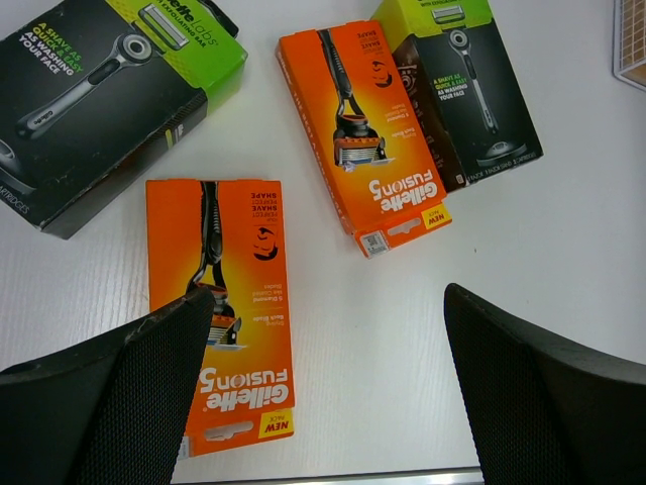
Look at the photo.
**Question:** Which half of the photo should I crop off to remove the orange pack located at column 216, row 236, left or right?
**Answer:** left

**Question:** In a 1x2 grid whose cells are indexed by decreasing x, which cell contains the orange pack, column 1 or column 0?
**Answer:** column 1

